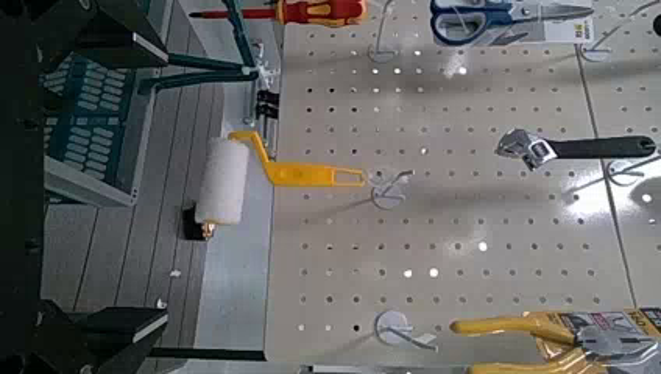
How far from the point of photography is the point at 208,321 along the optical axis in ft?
5.169

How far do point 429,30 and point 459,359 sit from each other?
0.415 m

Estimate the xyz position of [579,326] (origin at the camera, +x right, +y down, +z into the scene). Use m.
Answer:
(0.212, 0.118, 0.287)

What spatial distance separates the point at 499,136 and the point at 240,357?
0.398 m

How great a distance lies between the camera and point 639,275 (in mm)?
368

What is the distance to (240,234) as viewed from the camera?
1.924 metres

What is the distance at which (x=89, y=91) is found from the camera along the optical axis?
34.7cm

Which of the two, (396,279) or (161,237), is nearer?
(396,279)

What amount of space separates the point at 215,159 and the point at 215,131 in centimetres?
65.7

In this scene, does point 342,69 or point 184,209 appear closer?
point 342,69

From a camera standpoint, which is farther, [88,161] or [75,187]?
[88,161]

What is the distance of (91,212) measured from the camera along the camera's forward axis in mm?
475

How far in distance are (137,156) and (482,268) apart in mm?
378

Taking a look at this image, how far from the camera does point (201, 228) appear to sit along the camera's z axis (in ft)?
2.721

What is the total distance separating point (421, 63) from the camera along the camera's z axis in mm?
450

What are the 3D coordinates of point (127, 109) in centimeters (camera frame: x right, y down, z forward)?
(-20.8, -8.1, 33.9)

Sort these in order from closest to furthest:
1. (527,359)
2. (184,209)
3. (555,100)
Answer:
(527,359) → (555,100) → (184,209)

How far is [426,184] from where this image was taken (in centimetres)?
40.2

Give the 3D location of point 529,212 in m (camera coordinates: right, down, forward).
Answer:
(0.229, 0.027, 0.390)

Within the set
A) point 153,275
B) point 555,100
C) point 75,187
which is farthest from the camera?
point 153,275

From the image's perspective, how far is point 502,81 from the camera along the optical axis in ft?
1.440

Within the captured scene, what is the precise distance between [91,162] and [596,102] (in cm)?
58.7

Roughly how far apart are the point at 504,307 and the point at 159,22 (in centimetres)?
49.0
